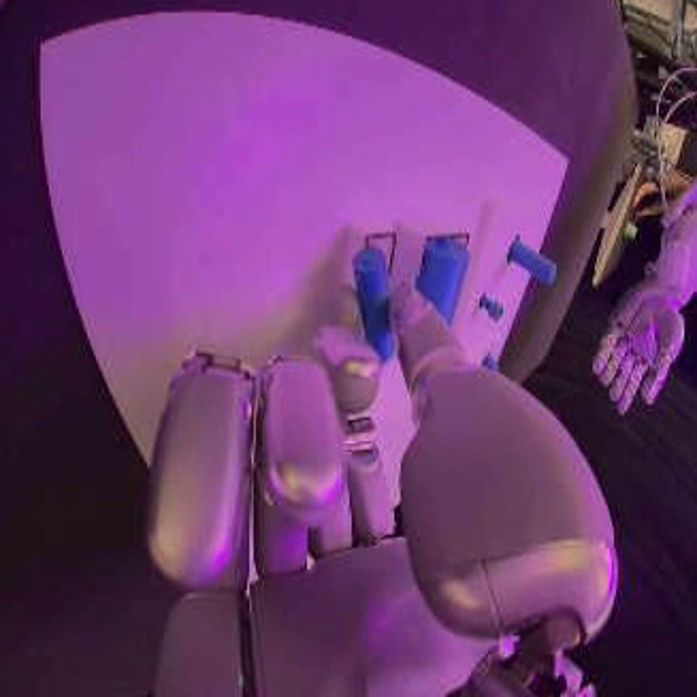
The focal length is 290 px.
Could you estimate how far the point at [467, 107] is from the camera? I need it in inches.
about 5.1 inches
Find the depth of the point at [158, 386]. I need it in inches.
about 4.3 inches
Report the depth value at the point at [297, 282]. I need it in inches.
about 5.0 inches
Using depth, how far is the point at [467, 107] from the point at [297, 282]? I need it in inches.
about 4.7 inches
how much deeper in the frame is the point at [597, 131] than the point at [231, 107]
I need it in inches.
about 6.1 inches
How far away from the viewer does the point at [284, 199] sit? I need it in inches.
about 4.2 inches
